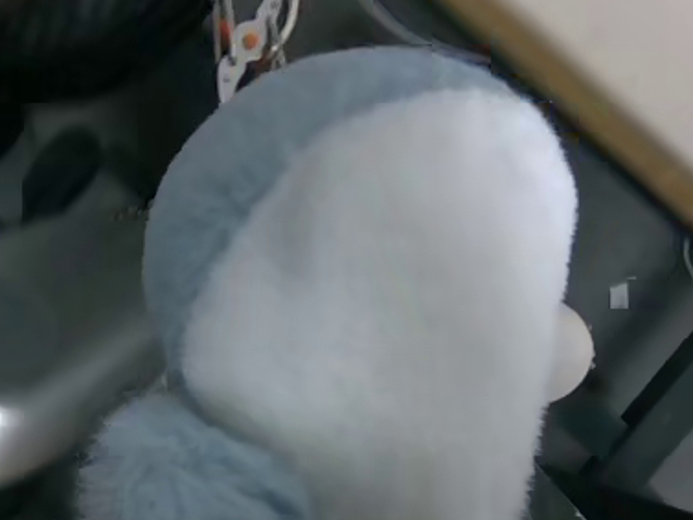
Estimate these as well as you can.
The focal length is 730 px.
the soft plush toy located at <366, 329> camera range - 6.0 cm.
depth of point <368, 79> - 6.7 cm.
closer: point <600, 22> or point <408, 105> - Point <408, 105>.
point <408, 105>–the soft plush toy located at <366, 329> distance - 1.9 cm.
nearer the camera, point <666, 89> or point <204, 219> - Point <204, 219>.
estimated depth of point <170, 217> - 7.0 cm.
camera-to-point <17, 348> distance - 23.8 cm.
